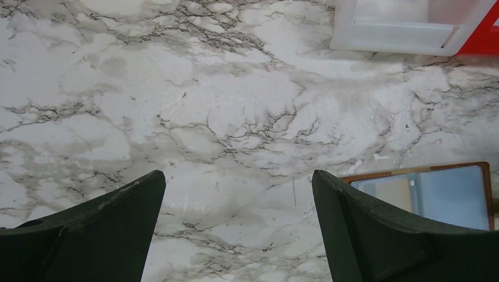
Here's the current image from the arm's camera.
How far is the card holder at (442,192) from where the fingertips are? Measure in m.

Approximately 0.239 meters.

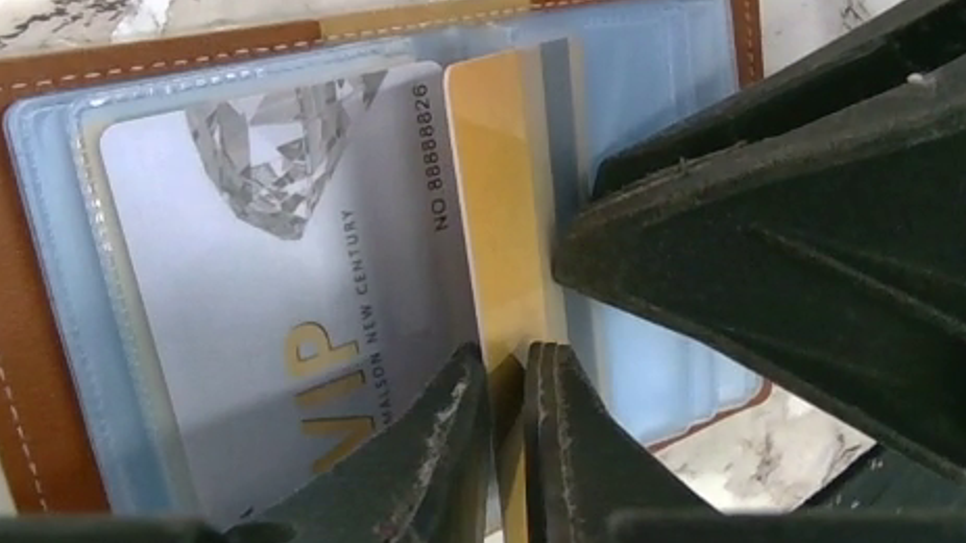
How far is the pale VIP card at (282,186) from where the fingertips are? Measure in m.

Approximately 0.046 meters.

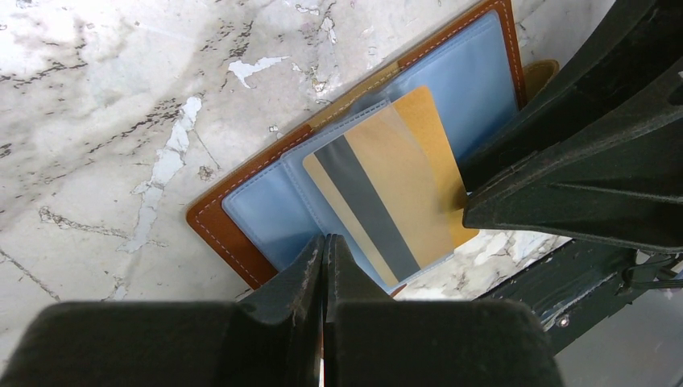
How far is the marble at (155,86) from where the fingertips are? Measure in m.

Approximately 0.085 meters.

